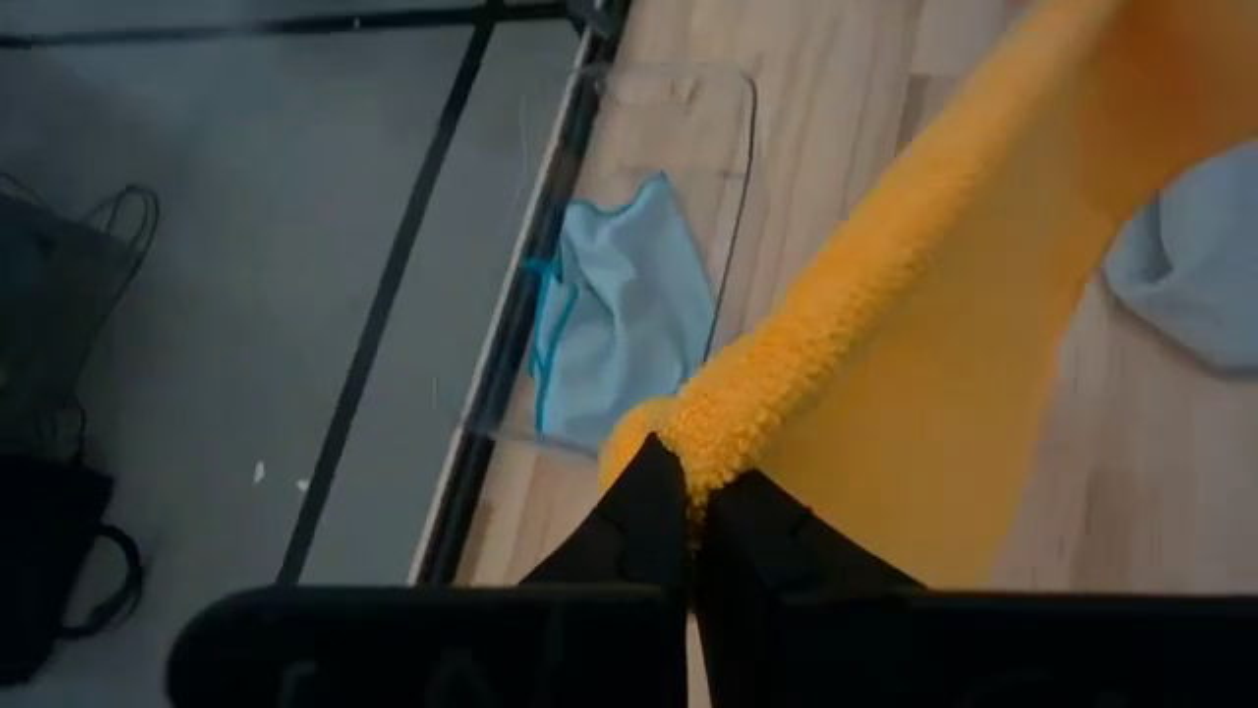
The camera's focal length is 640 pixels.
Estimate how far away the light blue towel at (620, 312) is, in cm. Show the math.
True size ≈ 13.4 cm
Opposite edges: (533, 341), (709, 284)
Size in pixels = √((709 - 533)² + (341 - 284)²) = 185 px
Depth = focal length · true size / size in pixels = 640 · 13.4 / 185 = 46.4 cm
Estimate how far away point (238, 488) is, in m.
1.786
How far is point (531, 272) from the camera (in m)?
0.484
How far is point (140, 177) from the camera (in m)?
2.442
